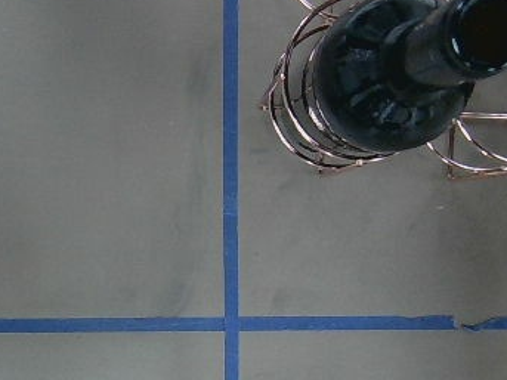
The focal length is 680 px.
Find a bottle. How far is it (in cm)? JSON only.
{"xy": [401, 62], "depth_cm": 26.6}
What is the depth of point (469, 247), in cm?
46.8
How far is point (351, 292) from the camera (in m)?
0.474
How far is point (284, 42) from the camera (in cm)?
46.1
